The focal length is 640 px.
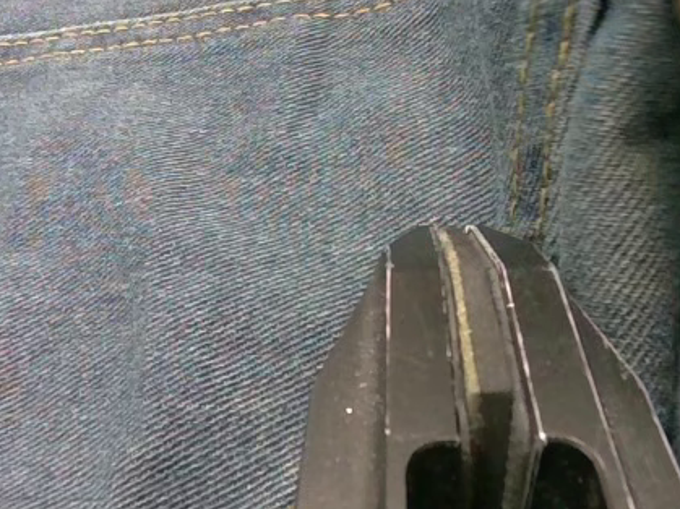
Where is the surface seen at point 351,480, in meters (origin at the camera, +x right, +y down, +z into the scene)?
(0.001, 0.019, 0.055)

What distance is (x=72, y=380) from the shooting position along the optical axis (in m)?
0.109

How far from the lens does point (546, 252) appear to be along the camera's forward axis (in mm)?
84

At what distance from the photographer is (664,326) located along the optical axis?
0.072 m

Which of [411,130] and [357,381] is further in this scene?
[411,130]

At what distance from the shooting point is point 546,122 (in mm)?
86

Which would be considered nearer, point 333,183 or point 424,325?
point 424,325

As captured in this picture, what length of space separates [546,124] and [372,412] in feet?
0.163

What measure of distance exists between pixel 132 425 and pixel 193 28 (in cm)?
8.6

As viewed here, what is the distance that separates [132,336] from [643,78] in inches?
3.40

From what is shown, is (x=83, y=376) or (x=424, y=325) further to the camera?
(x=83, y=376)

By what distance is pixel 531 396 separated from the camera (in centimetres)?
5.8

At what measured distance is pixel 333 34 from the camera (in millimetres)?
128

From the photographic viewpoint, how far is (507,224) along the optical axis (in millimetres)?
92

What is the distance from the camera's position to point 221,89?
0.425 ft

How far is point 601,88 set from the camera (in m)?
0.077

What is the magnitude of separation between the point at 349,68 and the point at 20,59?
0.081 metres

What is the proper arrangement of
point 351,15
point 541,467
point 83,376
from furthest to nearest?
1. point 351,15
2. point 83,376
3. point 541,467

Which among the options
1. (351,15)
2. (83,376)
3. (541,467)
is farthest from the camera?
(351,15)

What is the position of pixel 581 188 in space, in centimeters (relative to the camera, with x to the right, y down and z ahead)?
(3.1, -0.8, 7.8)

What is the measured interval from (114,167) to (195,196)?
0.067 feet

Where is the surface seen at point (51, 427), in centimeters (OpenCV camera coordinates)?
(-4.5, 2.7, 10.5)
